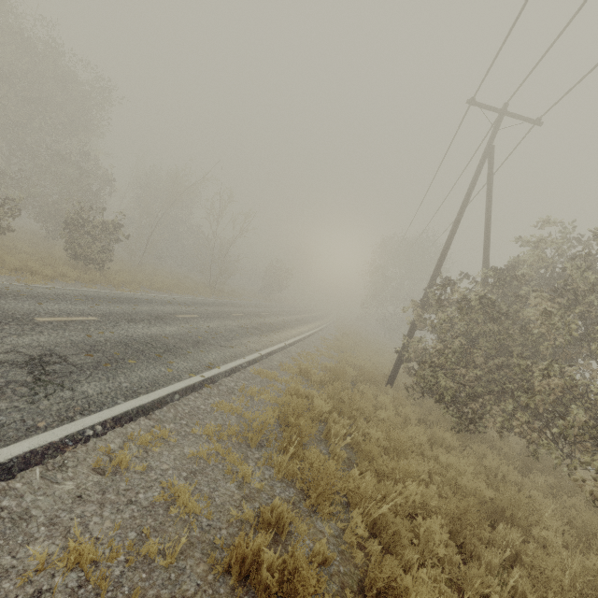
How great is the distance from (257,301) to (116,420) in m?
30.1

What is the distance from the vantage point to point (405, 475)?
500 centimetres

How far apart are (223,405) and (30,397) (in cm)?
289

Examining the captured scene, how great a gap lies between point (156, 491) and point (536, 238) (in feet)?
39.9

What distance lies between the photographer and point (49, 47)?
20.8 meters

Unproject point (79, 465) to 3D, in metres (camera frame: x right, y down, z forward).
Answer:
(-2.48, 1.88, 3.38)

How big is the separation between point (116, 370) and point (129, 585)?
3851 mm

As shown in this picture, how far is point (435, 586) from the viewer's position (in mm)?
3561

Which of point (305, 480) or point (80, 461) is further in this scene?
point (305, 480)

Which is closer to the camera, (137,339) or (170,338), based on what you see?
(137,339)

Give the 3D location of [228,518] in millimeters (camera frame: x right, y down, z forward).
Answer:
(-797, 2475, 3377)

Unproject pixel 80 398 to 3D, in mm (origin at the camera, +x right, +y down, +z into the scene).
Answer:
(-3187, 1453, 4367)

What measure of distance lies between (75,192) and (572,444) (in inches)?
1156

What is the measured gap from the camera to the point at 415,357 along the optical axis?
37.9ft

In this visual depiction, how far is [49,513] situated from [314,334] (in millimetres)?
18533

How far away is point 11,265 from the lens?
1124 centimetres

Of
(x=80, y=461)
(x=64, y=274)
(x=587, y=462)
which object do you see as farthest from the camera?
(x=64, y=274)

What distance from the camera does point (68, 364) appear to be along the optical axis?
5.12 metres

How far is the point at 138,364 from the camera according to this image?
611cm

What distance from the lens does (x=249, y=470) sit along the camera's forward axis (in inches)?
160

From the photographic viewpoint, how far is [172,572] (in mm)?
2619

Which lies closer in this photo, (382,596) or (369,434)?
(382,596)

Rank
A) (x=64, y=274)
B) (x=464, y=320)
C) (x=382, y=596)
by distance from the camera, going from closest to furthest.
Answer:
1. (x=382, y=596)
2. (x=464, y=320)
3. (x=64, y=274)
